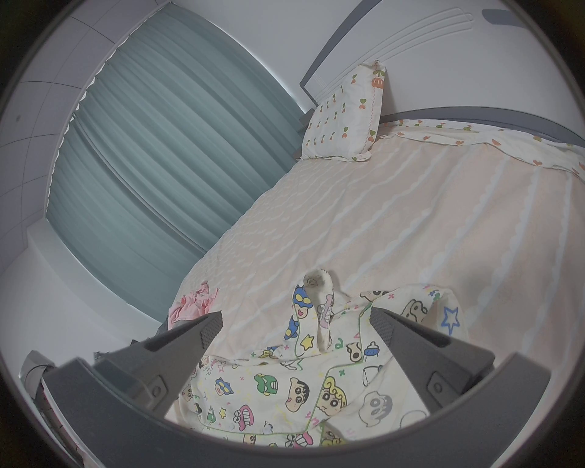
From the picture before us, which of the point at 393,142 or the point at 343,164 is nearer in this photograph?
the point at 393,142

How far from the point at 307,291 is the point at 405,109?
2.423ft

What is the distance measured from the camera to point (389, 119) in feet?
1.738

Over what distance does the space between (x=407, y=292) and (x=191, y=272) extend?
1.576 metres

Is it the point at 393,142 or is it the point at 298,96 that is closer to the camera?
the point at 393,142

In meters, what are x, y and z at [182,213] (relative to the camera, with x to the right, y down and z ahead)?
(-1.076, -0.203, 1.355)

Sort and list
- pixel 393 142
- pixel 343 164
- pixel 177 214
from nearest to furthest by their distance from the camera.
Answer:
pixel 393 142, pixel 343 164, pixel 177 214

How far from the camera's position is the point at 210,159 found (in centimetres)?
123.7

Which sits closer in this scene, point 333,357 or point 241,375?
point 333,357

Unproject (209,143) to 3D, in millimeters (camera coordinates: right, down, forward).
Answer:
(-727, -799, 1175)

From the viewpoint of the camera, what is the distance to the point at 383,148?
16.99 inches

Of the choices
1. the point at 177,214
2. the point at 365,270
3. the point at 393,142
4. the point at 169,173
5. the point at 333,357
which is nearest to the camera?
the point at 333,357

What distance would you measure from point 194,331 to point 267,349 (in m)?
0.219

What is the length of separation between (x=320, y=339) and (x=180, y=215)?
1670mm

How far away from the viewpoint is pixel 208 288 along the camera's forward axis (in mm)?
677

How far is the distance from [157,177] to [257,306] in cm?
159.6

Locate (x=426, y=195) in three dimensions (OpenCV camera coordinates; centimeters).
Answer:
(24.7, -7.2, 23.1)

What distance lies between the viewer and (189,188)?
1281 millimetres

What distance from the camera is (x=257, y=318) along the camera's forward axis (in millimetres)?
325

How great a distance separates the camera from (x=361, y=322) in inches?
6.71

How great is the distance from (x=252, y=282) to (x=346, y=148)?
55.9 cm

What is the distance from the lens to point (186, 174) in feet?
4.012

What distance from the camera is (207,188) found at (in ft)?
4.358
